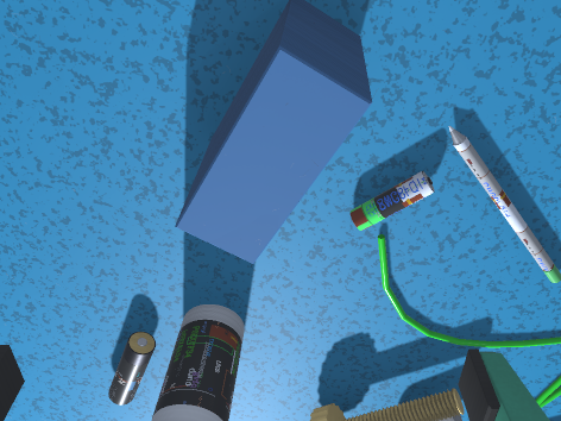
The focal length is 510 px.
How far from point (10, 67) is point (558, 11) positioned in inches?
11.17

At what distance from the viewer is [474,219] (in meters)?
0.313

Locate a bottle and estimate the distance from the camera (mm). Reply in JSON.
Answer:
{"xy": [194, 402], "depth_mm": 307}

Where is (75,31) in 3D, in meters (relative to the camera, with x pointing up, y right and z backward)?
(0.092, -0.106, -0.266)

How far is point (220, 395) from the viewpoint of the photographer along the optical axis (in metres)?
0.320

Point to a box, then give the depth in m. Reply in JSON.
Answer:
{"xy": [278, 131], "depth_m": 0.195}

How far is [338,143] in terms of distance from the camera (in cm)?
19.6

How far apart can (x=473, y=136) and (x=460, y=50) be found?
50mm

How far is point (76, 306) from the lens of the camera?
1.262 feet

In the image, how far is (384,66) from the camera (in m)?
0.263

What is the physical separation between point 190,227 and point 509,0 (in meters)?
0.185

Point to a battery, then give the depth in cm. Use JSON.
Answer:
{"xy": [392, 201], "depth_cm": 29.4}

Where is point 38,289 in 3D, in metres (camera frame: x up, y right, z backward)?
(-0.058, -0.176, -0.377)

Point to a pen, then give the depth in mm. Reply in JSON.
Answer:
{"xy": [504, 205], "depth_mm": 296}

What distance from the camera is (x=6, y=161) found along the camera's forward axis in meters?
0.315

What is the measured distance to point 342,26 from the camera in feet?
0.818

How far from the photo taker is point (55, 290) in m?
0.377
